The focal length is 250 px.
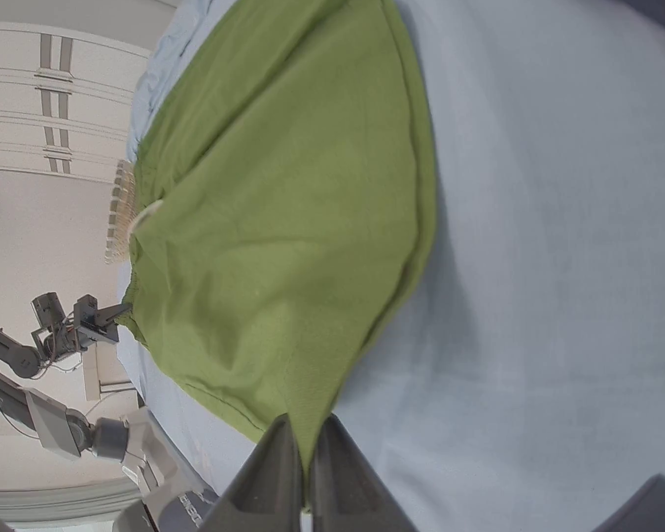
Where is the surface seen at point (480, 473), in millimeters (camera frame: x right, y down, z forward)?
(53, 68, 65)

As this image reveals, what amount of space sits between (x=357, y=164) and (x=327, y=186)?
0.018 meters

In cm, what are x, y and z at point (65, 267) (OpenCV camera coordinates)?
(-291.9, -3.9, 191.4)

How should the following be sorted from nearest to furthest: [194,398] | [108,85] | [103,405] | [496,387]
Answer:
[496,387] → [194,398] → [108,85] → [103,405]

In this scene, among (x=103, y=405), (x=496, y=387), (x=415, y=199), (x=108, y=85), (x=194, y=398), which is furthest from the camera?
(x=103, y=405)

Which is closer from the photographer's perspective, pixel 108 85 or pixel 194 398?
pixel 194 398

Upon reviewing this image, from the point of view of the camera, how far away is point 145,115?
2.340 ft

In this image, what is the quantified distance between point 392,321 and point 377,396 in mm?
31

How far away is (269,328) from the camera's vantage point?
0.393ft

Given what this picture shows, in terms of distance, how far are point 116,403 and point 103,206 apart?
2413 millimetres

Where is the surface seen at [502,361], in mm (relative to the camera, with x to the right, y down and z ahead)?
(53, 28, 69)

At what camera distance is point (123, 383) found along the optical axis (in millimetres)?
2345

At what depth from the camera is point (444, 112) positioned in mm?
86

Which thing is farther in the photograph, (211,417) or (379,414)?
(211,417)

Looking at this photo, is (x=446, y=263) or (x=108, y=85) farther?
(x=108, y=85)

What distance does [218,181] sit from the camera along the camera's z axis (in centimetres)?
16.4

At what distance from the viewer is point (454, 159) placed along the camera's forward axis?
0.276ft

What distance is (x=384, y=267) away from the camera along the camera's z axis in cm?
9.4

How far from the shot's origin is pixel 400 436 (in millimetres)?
86

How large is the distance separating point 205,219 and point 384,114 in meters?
0.152

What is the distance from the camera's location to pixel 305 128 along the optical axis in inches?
4.94

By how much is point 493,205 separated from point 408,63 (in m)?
0.071

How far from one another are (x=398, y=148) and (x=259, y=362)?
0.120 metres
